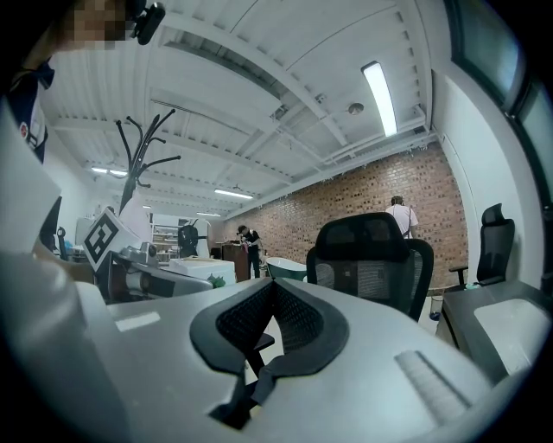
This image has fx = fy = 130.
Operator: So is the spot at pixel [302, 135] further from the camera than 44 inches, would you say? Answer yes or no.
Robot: Yes.
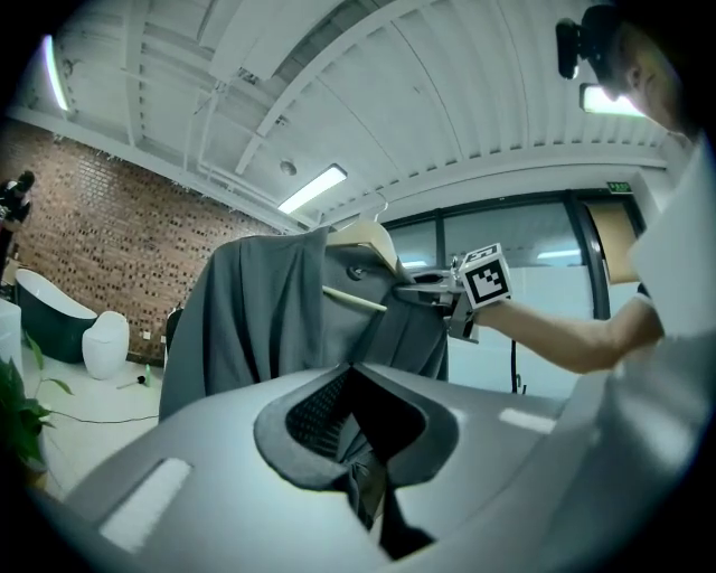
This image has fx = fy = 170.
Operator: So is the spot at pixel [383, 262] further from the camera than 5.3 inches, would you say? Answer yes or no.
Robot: Yes.
